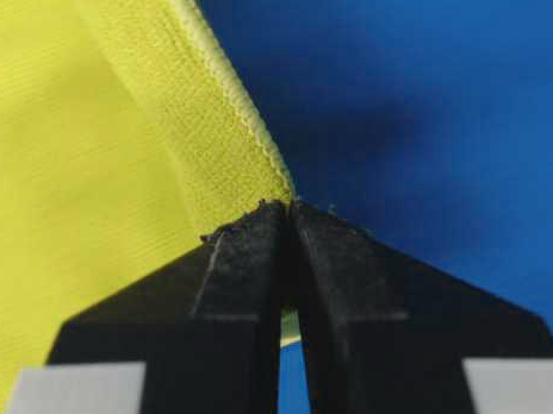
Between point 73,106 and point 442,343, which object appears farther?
point 73,106

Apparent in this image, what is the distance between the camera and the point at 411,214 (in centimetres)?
24.4

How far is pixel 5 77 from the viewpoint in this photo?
0.233 meters

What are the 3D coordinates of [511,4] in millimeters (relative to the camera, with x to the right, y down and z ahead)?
(76, -65, 248)

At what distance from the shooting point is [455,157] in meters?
0.244

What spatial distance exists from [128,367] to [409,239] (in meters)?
0.174

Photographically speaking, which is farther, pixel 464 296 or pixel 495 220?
pixel 495 220

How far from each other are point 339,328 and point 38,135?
0.163 meters

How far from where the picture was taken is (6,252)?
0.229 meters

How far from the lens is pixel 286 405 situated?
0.239 m

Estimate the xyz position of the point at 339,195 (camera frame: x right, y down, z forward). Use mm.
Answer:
(20, -4, 246)

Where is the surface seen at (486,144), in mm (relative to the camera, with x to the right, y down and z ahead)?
(66, -20, 244)

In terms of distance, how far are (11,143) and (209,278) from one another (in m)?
0.149

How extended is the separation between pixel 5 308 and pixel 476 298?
17.0 cm

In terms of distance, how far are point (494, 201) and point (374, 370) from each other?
17.3 centimetres

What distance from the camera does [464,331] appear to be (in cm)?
8.5

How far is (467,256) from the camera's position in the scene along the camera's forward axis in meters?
0.240

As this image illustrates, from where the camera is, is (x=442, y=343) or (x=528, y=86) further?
(x=528, y=86)

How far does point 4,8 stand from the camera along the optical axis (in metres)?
0.234

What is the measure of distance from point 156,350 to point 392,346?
2.5 centimetres

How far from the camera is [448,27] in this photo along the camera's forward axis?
24.9cm
